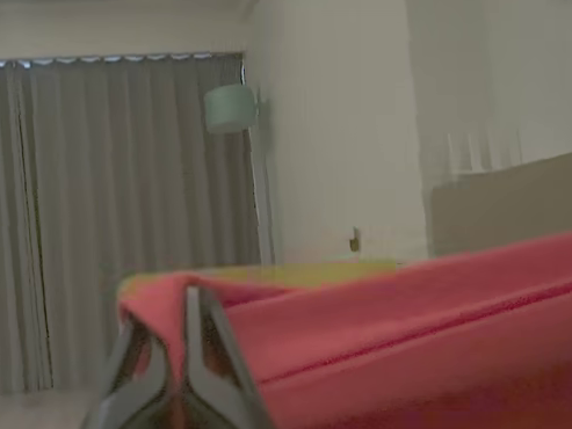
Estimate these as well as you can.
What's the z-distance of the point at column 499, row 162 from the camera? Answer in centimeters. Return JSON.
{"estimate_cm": 194.6}
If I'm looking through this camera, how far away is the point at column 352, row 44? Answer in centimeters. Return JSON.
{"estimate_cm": 233.8}
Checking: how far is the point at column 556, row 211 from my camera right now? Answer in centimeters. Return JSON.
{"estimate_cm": 144.2}
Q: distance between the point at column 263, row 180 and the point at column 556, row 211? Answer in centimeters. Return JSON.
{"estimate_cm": 226.4}
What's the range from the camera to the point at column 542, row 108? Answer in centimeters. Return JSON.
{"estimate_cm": 183.1}
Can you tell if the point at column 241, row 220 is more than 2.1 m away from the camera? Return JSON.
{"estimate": true}
